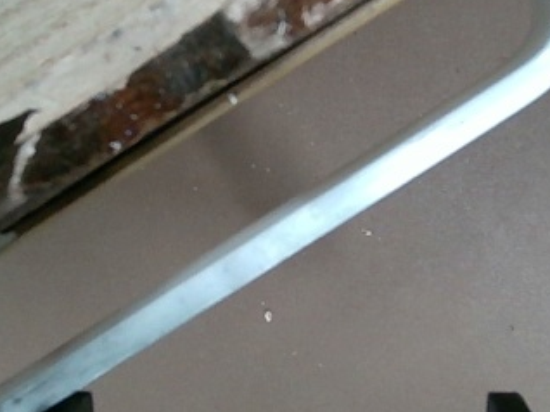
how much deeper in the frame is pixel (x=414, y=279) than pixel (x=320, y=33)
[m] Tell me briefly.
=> By about 0.195 m.
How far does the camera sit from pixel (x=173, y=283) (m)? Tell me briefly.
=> It's about 0.132 m away.
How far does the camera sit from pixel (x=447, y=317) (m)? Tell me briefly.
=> Estimated at 0.285 m.
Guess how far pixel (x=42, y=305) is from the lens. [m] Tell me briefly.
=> It's about 0.289 m away.
